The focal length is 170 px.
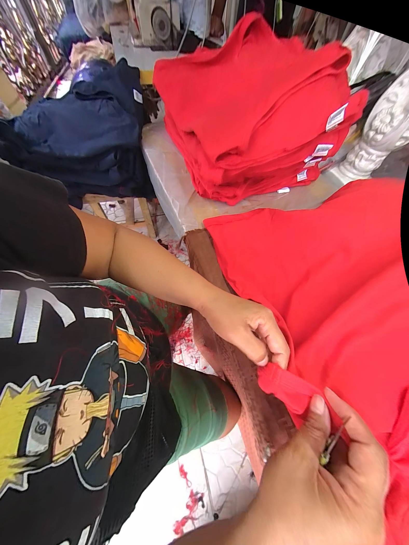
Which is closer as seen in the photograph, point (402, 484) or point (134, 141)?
point (402, 484)

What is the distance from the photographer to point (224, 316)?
18.7 cm

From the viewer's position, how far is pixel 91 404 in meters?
0.155

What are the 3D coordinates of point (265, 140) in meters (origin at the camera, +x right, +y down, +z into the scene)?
(0.125, -0.272, 0.352)

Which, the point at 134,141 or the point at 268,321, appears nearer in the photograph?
the point at 268,321

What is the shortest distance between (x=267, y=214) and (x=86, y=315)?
41.0cm

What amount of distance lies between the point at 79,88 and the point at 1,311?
0.887m

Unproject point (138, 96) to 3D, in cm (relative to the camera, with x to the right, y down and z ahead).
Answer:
(-23.9, -64.1, 62.4)

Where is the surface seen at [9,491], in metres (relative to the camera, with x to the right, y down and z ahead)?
(-0.120, 0.135, 0.106)

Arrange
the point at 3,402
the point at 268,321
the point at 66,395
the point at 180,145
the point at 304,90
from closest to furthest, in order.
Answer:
the point at 3,402 < the point at 66,395 < the point at 268,321 < the point at 304,90 < the point at 180,145

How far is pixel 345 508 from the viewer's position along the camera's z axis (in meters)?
0.111

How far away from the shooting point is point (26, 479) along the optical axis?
0.366 ft

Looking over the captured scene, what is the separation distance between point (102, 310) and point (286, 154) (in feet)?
1.529

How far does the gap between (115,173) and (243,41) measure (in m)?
0.528

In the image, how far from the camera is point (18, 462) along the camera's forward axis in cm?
11.3

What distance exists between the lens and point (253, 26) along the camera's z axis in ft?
1.448

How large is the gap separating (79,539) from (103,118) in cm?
91.2

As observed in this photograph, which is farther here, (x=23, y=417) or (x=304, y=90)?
(x=304, y=90)

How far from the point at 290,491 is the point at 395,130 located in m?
0.728

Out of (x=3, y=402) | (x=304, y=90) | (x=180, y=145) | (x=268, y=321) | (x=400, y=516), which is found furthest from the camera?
(x=180, y=145)

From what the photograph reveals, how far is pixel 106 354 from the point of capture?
0.181 m

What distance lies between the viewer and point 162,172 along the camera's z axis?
1.715 ft

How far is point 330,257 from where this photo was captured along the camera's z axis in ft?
0.983
